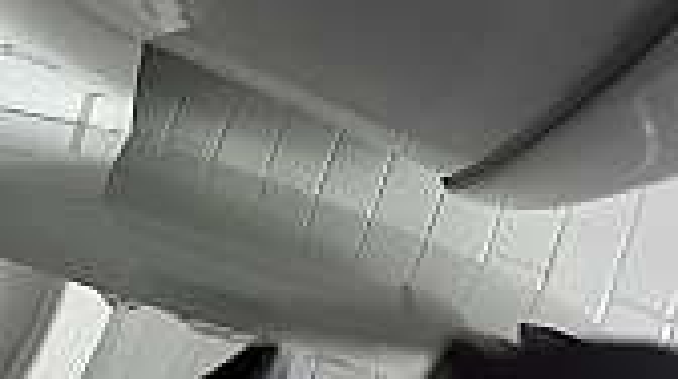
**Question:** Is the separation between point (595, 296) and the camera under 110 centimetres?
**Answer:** yes

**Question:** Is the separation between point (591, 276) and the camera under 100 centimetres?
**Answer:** yes

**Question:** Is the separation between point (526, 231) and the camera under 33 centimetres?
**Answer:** no

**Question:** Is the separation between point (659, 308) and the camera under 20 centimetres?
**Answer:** no

